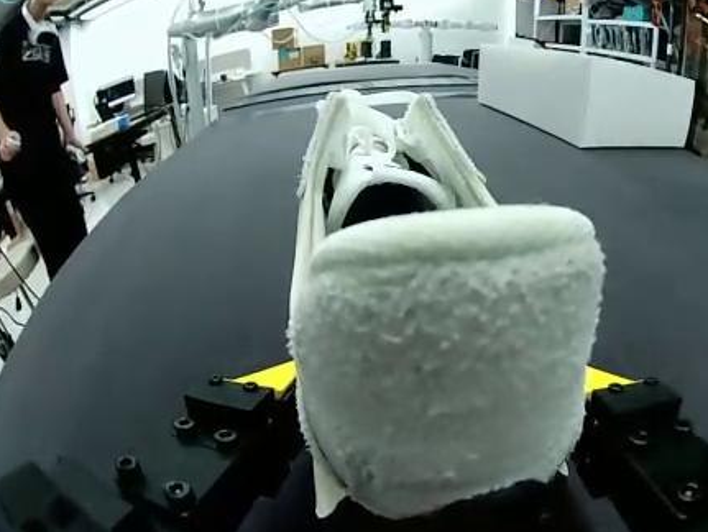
Depth estimate for the point at (x=316, y=77), please. Answer in mm. Digits only.
Answer: 1624
Would you say the point at (x=391, y=89) sits under 600 mm away from the camera?
Answer: no
Say the depth of the point at (x=317, y=396). Answer in mm. Digits only.
Answer: 64
Is the point at (x=239, y=368) nearer than 300 mm to the camera or not?
Answer: yes
For the log: distance between the point at (x=331, y=61) and the point at (x=652, y=153) in mm? Digits only.
Answer: 4063
Please tell me the depth of the point at (x=652, y=153) as seen from the camera. Answer in mm. Digits only.
Answer: 375
